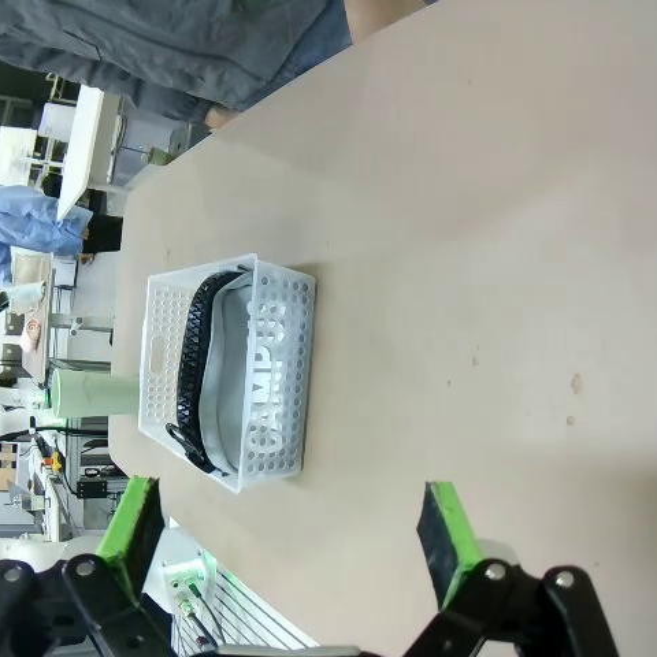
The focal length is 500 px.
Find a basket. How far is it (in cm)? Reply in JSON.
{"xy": [296, 308], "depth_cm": 45.9}
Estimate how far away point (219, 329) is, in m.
0.457
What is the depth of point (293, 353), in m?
0.461
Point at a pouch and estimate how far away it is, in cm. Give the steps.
Pixel: (232, 378)
Endpoints: (200, 468), (216, 274)
Size in pixels = √((216 - 200)² + (468 - 274)²) = 195 px
True size ≈ 17.8 cm
Depth = focal length · true size / size in pixels = 500 · 17.8 / 195 = 45.6 cm
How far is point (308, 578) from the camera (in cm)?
44.7
